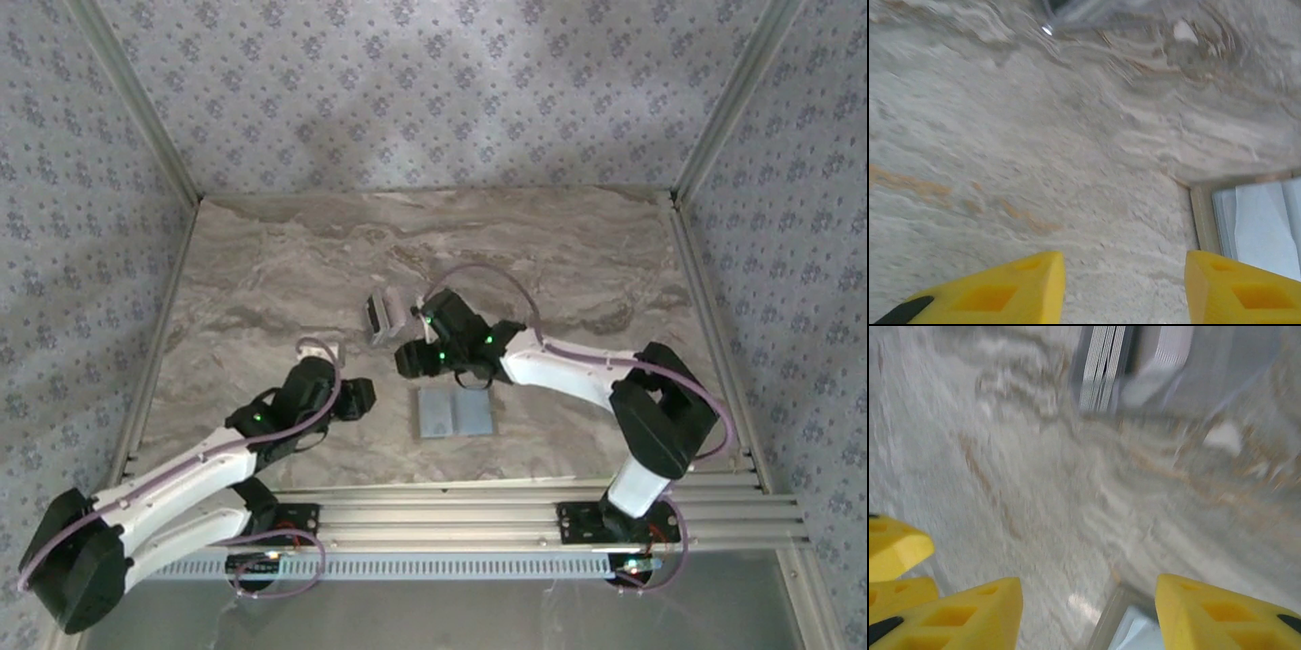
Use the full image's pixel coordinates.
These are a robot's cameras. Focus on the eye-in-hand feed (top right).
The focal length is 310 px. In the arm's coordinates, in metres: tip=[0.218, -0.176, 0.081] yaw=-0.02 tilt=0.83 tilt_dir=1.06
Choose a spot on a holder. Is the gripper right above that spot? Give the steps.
Holder: pixel (1273, 230)
Where the gripper would land: (1060, 254)
Error right in the image ≈ 0.158 m
Error up in the image ≈ 0.013 m
Image right, in the arm's axes = (cos(yaw), sin(yaw)) = (cos(-0.02), sin(-0.02)) = (1.000, -0.020)
Image up, in the arm's axes = (-sin(yaw), cos(yaw)) = (0.020, 1.000)
Move = error right × image right + error up × image up = 0.158 × (1.000, -0.020) + 0.013 × (0.020, 1.000) = (0.158, 0.010) m
Target = tip + move = (0.218, -0.176) + (0.158, 0.010) = (0.376, -0.166) m
Length of the move = √(0.158² + 0.010²) = 0.158 m
Lined up (within 0.02 m)? 0.158 ≥ 0.02, so no
